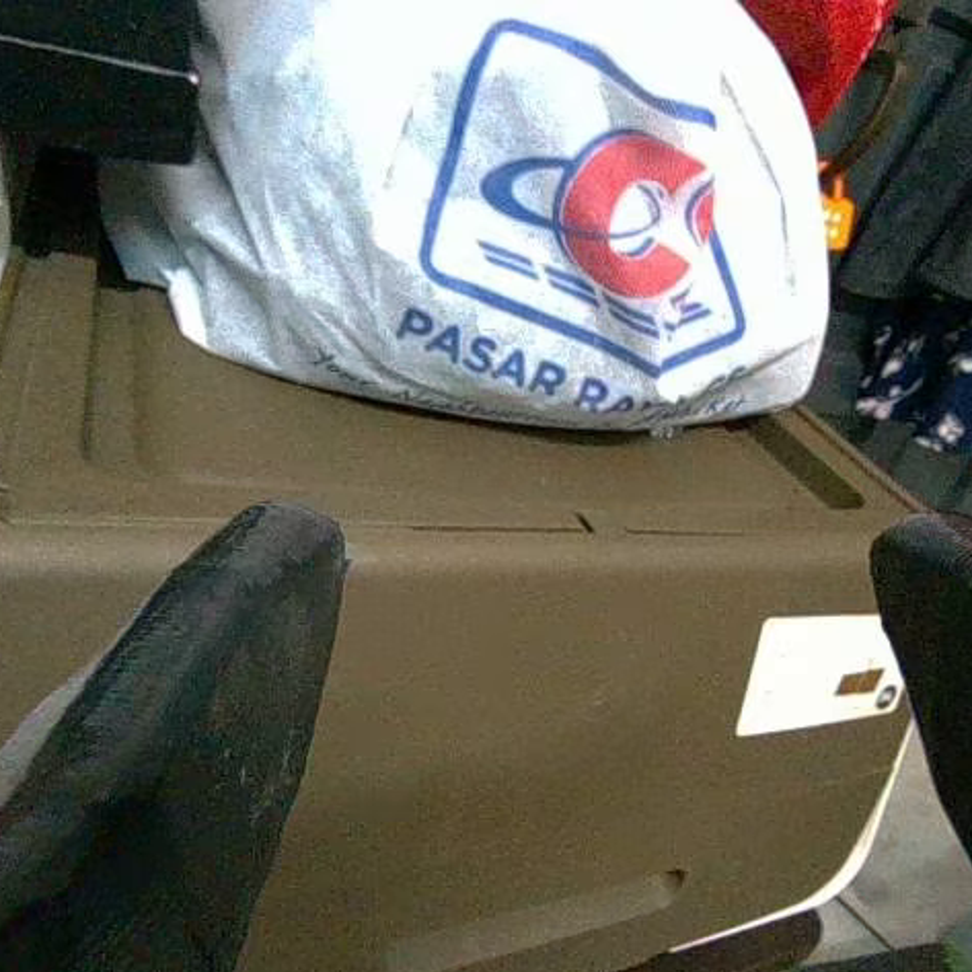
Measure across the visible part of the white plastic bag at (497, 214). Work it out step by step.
Actual size ≈ 32.6 cm
Endpoints: (107, 214), (820, 214)
Size in the image = 820 - 107 = 713 px
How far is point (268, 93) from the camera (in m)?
0.29
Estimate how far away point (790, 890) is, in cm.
43.2
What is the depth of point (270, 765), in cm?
7.8
